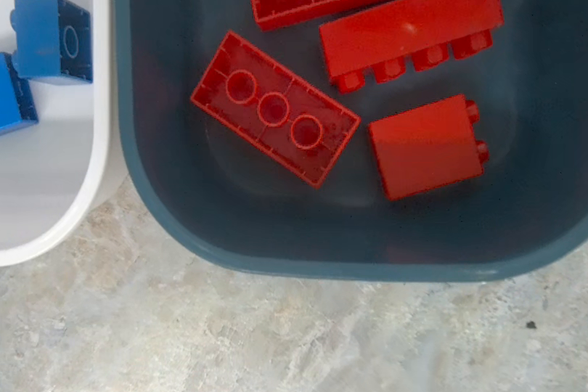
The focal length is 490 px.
Which of the small red lego at pixel (429, 153) or the blue lego at pixel (51, 23) leaves more empty space between itself and the top of the image? -> the small red lego
Would the blue lego at pixel (51, 23) get closer to the centre if the camera's view shifted right? -> no
If a person described the blue lego at pixel (51, 23) as being to the left of the small red lego at pixel (429, 153) here, did they get it right? -> yes
Pushing a blind up over this picture from the bottom, which disappears first: the blue lego at pixel (51, 23) or the small red lego at pixel (429, 153)? -> the small red lego
